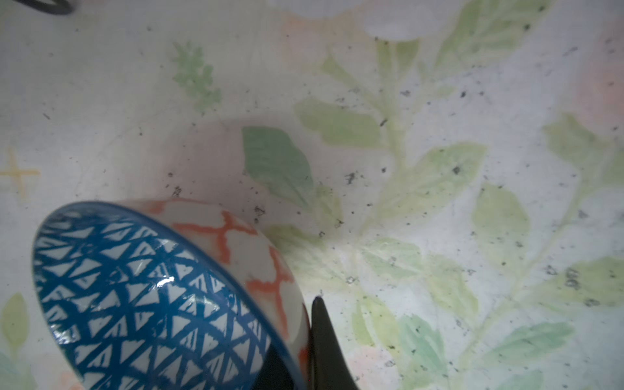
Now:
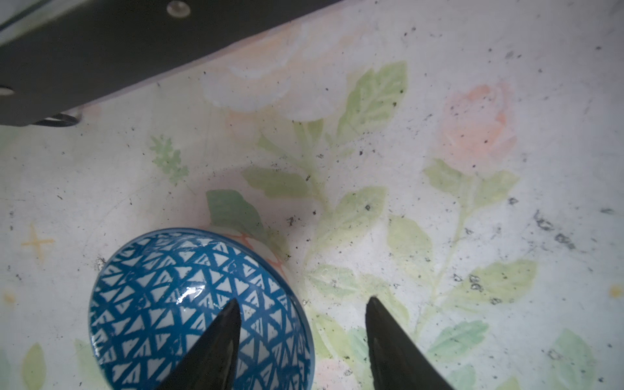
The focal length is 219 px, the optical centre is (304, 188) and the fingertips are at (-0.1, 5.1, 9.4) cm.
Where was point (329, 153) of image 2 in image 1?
[419, 91]
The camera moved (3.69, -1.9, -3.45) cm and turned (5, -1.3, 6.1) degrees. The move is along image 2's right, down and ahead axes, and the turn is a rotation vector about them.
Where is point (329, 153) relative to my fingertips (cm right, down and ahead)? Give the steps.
In image 1: (419, 91)
Lens distortion: small
Corrected for the turn = (419, 91) rotated by (-5, 1.3, -6.1) degrees = (411, 101)
Shift in x = 411 − 329 = 82 px
Pixels from centre = 411 − 304 = 107 px
Depth = (focal length × move right − pixels from centre × move ahead) / shift = (219 × 3.69 − 107 × (-3.45)) / 82 = (808.11 − (-369.15)) / 82 = 1177.26 / 82 = 14.4 cm
Right of the camera ≈ 1.7 cm
Down from the camera ≈ -2.1 cm
Offset = (right, down, depth) − fingertips = (1.7, -2.1, 14.4) − (-0.1, 5.1, 9.4) = (1.8, -7.2, 5.0) cm
Between the fingers? no
